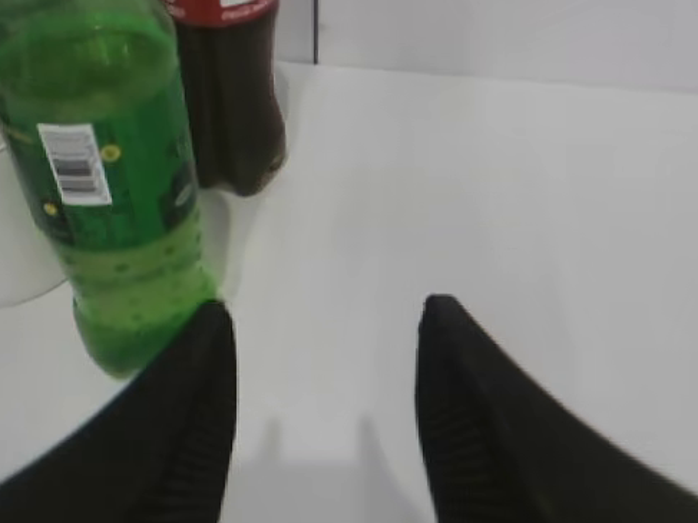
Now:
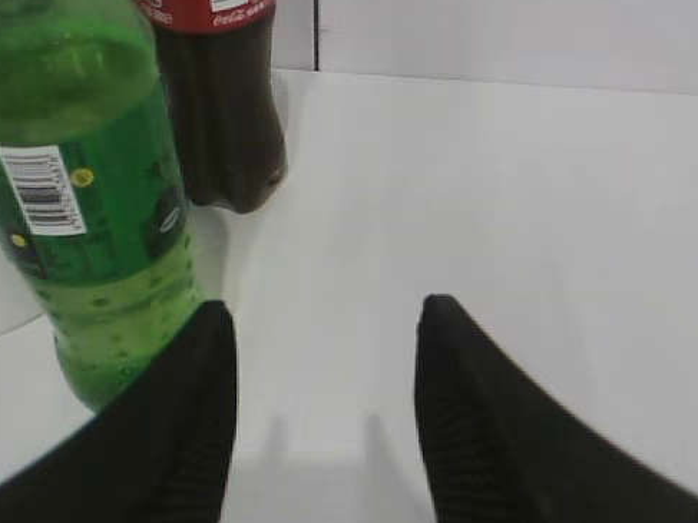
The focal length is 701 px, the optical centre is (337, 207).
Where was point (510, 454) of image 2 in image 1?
on the gripper
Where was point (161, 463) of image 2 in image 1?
on the gripper
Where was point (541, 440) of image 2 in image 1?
on the gripper
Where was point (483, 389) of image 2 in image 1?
on the gripper
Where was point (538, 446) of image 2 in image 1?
on the gripper
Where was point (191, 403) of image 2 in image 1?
on the gripper
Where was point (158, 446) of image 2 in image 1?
on the gripper
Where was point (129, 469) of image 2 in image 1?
on the gripper
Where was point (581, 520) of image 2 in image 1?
on the gripper
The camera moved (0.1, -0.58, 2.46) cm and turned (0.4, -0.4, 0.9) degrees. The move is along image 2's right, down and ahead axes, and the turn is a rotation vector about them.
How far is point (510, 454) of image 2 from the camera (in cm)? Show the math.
Match in image 1: it moves with the camera, so can't triangulate
Estimated depth ~ 7.4 cm
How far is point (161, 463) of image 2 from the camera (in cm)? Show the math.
Match in image 1: it moves with the camera, so can't triangulate
Estimated depth ~ 7.4 cm
